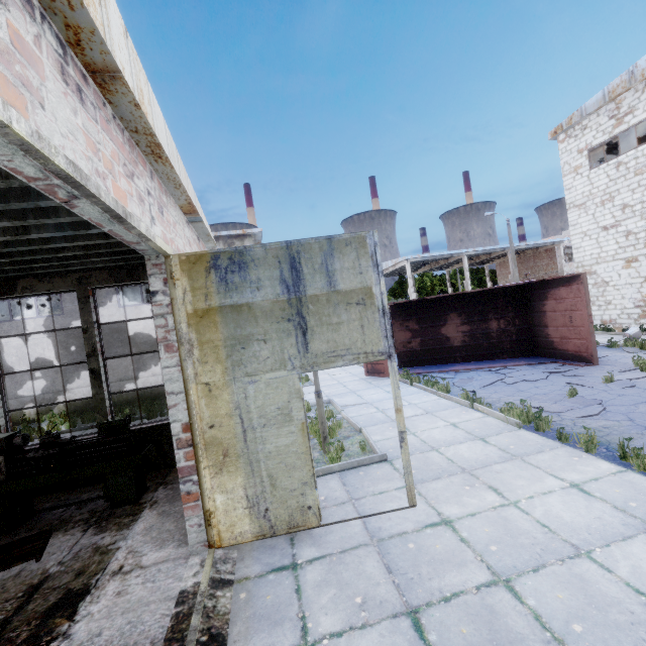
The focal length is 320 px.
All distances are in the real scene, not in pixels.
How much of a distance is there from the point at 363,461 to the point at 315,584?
8.95 feet

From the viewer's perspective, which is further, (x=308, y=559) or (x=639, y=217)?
(x=639, y=217)

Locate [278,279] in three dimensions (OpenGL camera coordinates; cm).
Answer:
(-59, 58, -428)

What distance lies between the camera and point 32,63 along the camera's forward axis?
1.80 m

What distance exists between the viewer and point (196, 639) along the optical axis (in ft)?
9.84

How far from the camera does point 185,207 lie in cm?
529

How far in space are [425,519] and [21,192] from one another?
6.23m

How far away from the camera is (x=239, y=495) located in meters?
4.22

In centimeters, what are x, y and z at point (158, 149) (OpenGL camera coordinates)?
(-183, 194, -361)

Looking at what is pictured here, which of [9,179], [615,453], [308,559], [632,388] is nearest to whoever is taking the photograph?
[9,179]

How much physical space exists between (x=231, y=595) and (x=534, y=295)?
44.8 feet

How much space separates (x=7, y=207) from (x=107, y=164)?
201cm

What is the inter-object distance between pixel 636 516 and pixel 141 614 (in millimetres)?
5692

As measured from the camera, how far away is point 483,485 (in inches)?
195

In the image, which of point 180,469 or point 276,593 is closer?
point 276,593

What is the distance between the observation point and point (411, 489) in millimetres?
4445

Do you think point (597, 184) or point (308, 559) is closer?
point (308, 559)

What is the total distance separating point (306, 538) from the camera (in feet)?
14.2

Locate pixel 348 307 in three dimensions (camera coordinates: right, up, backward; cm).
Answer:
(35, 21, -437)

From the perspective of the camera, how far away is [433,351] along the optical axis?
1437cm

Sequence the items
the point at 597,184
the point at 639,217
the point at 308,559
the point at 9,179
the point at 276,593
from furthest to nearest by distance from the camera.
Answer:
the point at 597,184, the point at 639,217, the point at 308,559, the point at 276,593, the point at 9,179

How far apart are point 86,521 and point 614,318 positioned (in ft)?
72.5

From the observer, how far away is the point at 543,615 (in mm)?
2850
